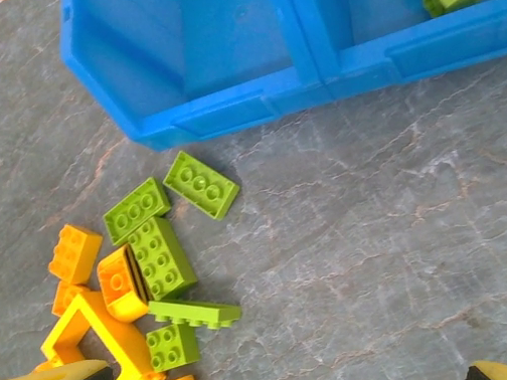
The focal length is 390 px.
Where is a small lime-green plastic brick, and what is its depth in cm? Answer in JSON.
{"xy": [205, 188], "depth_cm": 31.5}
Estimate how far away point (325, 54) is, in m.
0.224
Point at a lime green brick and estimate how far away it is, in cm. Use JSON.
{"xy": [216, 315], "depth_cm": 27.2}
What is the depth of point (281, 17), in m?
0.210
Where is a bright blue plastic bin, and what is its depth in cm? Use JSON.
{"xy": [185, 67], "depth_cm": 34.7}
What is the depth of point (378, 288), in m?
0.261
